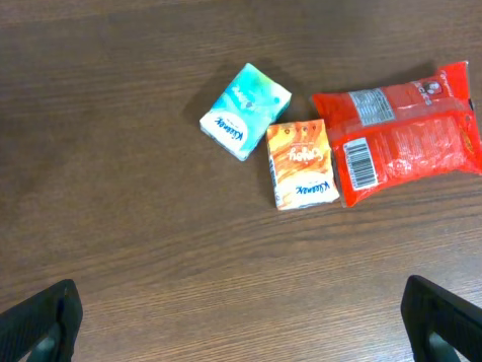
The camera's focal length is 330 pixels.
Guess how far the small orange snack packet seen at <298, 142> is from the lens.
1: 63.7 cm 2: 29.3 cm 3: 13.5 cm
2

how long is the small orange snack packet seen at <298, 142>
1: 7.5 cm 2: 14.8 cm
1

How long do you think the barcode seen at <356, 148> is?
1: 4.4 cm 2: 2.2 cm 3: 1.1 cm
1

